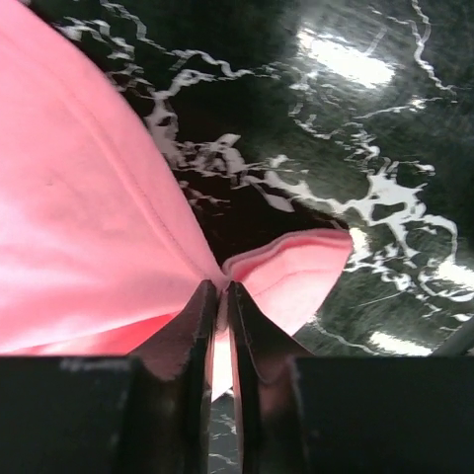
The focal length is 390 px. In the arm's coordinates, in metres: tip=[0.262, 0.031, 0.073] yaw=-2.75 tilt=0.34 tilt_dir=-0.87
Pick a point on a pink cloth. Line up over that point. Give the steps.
Pink cloth: pixel (56, 241)
Spot straight below the gripper: (236, 212)
Offset right in the image ≈ -0.095 m
Offset up in the image ≈ -0.013 m
Image right, in the arm's axes = (cos(yaw), sin(yaw)) = (cos(-2.75), sin(-2.75)) = (-0.924, -0.382)
Image up, in the arm's axes = (-sin(yaw), cos(yaw)) = (0.382, -0.924)
Move = offset right × image right + offset up × image up = -0.095 × (-0.924, -0.382) + (-0.013) × (0.382, -0.924) = (0.083, 0.048) m
New position = tip + move = (0.262, 0.031) + (0.083, 0.048) = (0.345, 0.079) m
Length of the move = √(0.083² + 0.048²) = 0.096 m
Lined up before moving (within 0.02 m)? 0.096 ≥ 0.02, so no
